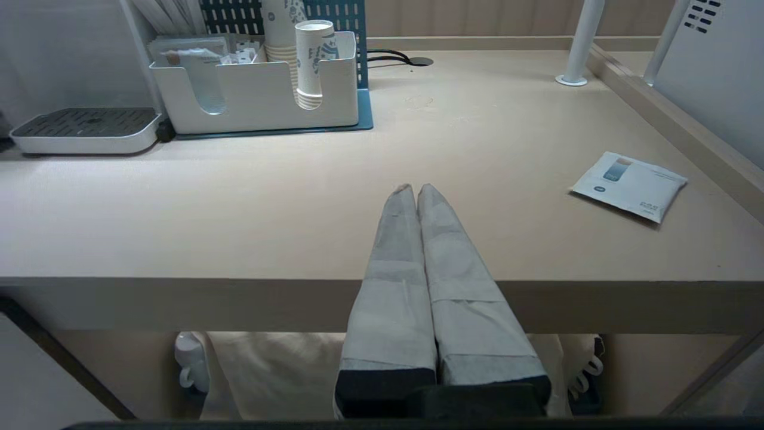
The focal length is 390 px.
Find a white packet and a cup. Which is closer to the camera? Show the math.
White packet: at (635, 186), depth ≈ 46.7 cm
Cup: at (314, 31), depth ≈ 51.9 cm
Comparison: 46.7 < 51.9
Closer: white packet
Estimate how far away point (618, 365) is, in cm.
67.5
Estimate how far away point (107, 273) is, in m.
0.38
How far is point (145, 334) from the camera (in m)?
0.63
